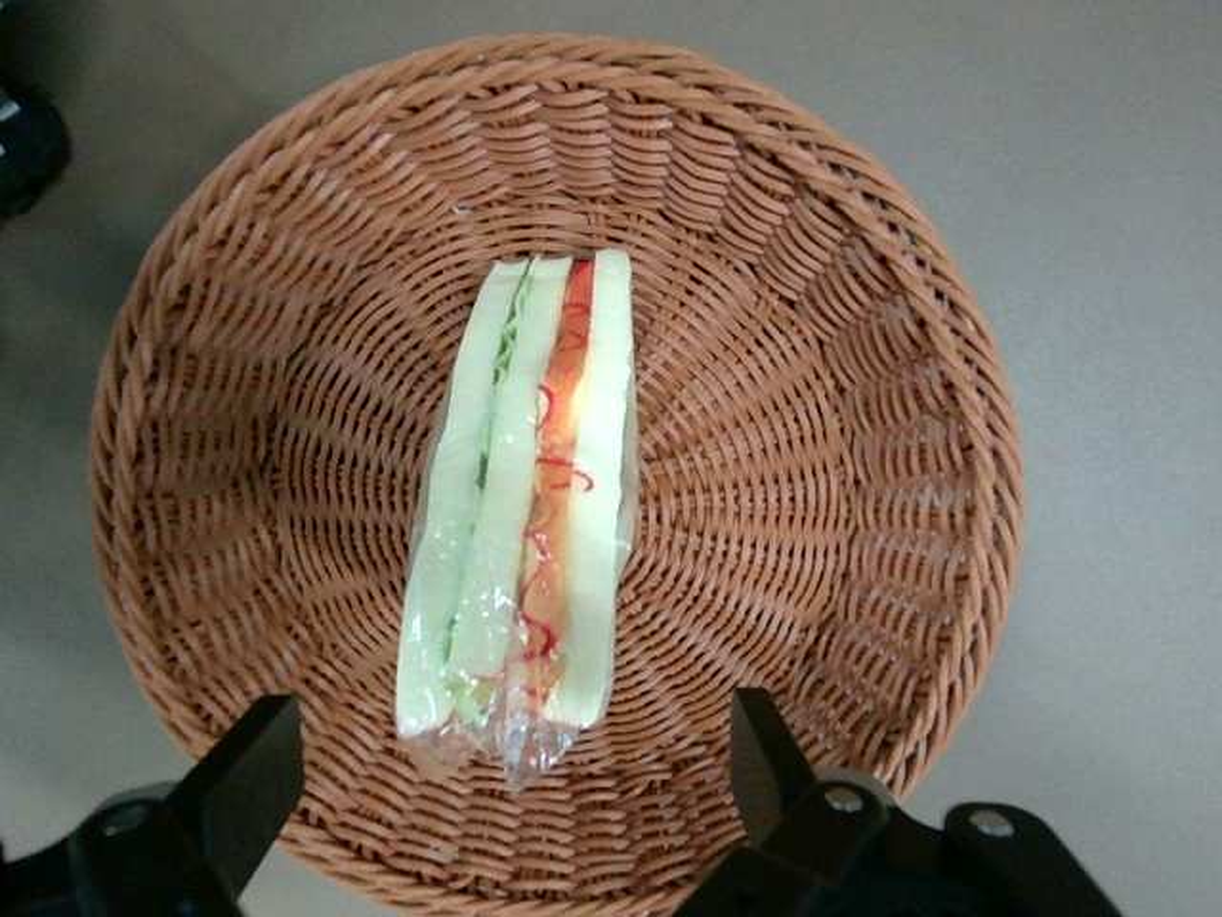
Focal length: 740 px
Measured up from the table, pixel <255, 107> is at 0.0 inches.
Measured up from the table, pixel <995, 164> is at 0.0 inches.
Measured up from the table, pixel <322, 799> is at 1.7 inches.
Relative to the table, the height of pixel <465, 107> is 1.9 inches.
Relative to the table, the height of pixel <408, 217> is 0.8 inches.
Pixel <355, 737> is 0.9 inches above the table.
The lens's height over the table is 11.0 inches.
